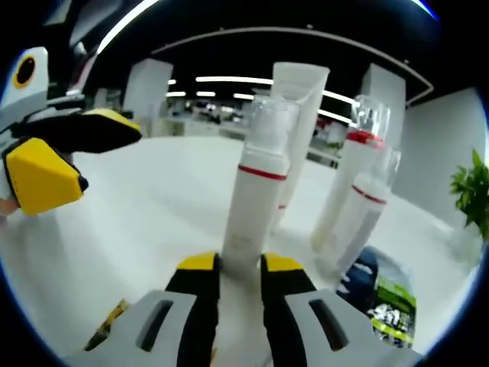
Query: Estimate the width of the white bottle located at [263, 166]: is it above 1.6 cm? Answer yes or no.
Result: Yes.
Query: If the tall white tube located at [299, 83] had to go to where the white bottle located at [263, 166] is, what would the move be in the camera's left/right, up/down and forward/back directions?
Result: Left 4.5 cm, down 8.9 cm, back 4.6 cm.
